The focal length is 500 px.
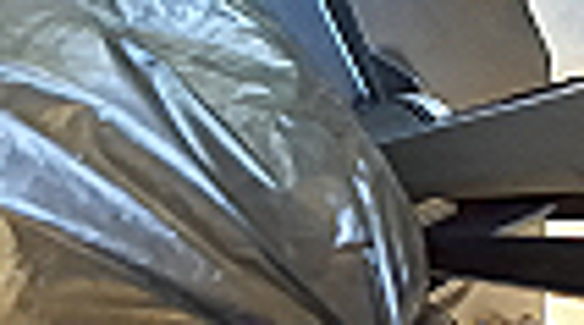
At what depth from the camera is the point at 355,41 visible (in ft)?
1.73

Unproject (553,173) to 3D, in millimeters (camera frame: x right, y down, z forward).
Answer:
(88, 3, 175)

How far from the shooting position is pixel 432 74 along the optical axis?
0.55 m

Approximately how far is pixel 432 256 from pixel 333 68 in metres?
0.33

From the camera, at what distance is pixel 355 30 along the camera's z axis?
1.716 ft

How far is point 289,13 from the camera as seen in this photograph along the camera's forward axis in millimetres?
525

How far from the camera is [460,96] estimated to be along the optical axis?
1.796 ft

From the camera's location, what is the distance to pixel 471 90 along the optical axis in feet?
1.82

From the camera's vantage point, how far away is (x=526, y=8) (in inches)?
23.87

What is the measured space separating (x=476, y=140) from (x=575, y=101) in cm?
3.4

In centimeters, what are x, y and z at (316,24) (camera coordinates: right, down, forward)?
(2.6, -15.0, 53.8)

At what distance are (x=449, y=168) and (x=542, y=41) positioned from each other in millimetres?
502

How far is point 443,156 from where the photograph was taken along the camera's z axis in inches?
7.72

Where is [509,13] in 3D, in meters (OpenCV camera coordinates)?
(0.257, -0.177, 0.598)

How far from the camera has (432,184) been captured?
0.20m
